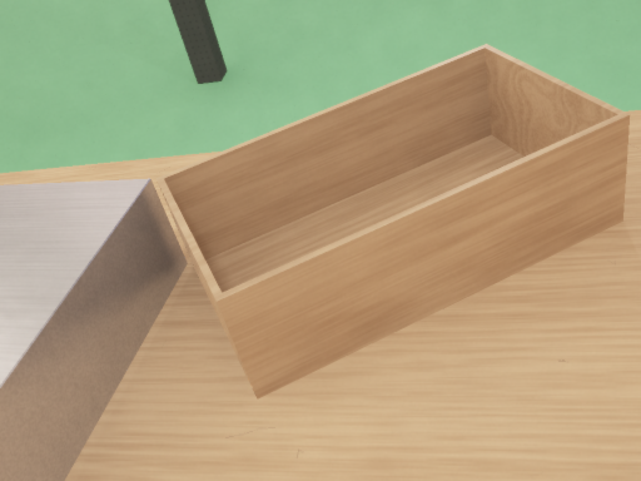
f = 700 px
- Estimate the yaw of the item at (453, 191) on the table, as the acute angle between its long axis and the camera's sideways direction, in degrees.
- 24 degrees.
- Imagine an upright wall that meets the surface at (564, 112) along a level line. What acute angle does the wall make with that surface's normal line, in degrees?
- 90 degrees.
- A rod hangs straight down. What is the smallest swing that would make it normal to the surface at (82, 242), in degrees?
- 0 degrees.
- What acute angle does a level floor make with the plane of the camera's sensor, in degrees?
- 53 degrees.
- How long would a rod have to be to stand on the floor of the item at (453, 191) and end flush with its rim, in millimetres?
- 55 millimeters.
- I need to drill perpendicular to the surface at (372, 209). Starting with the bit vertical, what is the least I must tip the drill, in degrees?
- 0 degrees.
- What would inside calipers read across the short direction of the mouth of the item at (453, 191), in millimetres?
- 100 millimeters.
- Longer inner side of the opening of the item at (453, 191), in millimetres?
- 185 millimeters.
